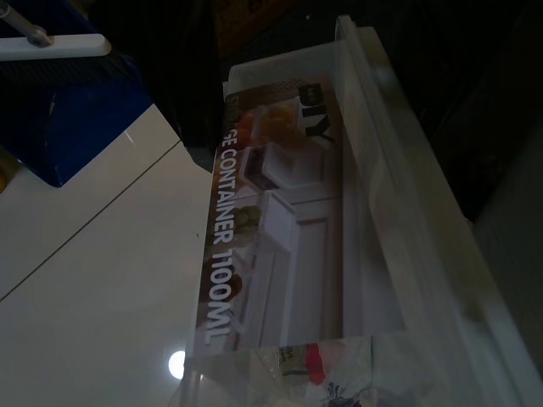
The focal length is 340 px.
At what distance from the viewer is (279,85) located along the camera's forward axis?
0.101m

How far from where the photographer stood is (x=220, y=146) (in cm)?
9.0

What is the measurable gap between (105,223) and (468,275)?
453 mm

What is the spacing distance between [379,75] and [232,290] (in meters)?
0.059

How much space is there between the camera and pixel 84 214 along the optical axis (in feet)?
1.499

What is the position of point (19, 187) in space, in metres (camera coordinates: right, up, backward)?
(-0.348, 0.016, -0.473)

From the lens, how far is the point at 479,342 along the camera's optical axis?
0.073m

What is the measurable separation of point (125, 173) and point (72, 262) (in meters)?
0.133

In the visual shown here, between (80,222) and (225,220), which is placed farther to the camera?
(80,222)

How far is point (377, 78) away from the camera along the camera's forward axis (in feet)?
0.263

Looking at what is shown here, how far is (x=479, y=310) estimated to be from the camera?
0.246 ft

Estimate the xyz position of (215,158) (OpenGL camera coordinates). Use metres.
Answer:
(-0.014, 0.011, -0.088)

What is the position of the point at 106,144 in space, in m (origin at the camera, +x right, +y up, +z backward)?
(-0.241, 0.080, -0.499)

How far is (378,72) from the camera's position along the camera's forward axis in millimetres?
81

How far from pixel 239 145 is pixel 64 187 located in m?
0.468

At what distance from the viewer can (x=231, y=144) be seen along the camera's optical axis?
89 millimetres

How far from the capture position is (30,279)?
446mm

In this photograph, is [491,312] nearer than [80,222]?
Yes

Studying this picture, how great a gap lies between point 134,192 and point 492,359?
441 millimetres

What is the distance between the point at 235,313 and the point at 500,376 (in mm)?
56
